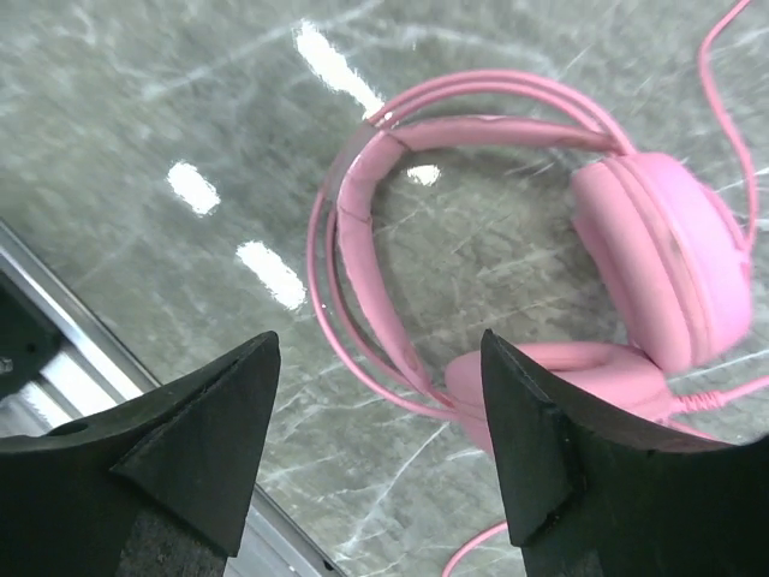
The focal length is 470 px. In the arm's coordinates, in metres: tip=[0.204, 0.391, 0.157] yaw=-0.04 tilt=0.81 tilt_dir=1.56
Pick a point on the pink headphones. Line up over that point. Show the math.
Pink headphones: at (668, 247)
Going straight down, the gripper lands at: (393, 304)
Offset right in the image ≈ 0.112 m
Offset up in the image ≈ 0.030 m
Image right, in the arm's axes = (cos(yaw), sin(yaw)) = (cos(-0.04), sin(-0.04)) = (0.999, -0.040)
Image up, in the arm's axes = (-sin(yaw), cos(yaw)) = (0.040, 0.999)
Move = offset right · image right + offset up · image up = 0.112 · (0.999, -0.040) + 0.030 · (0.040, 0.999) = (0.113, 0.025) m
Goal = tip + move = (0.204, 0.391) + (0.113, 0.025) = (0.317, 0.416) m
Distance to move = √(0.113² + 0.025²) = 0.116 m
Lined up to begin with (within 0.02 m)? 0.116 ≥ 0.02, so no
